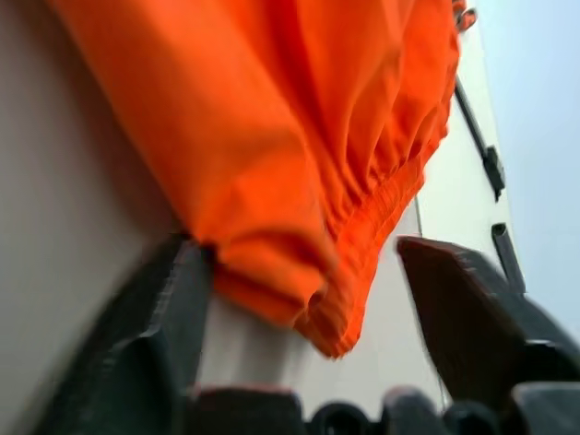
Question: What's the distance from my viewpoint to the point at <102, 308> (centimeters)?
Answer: approximately 7.6 cm

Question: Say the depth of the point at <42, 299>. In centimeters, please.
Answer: approximately 6.9 cm

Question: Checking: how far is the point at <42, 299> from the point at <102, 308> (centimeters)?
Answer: approximately 1.1 cm

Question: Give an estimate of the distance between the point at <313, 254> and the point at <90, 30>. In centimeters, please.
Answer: approximately 7.2 cm

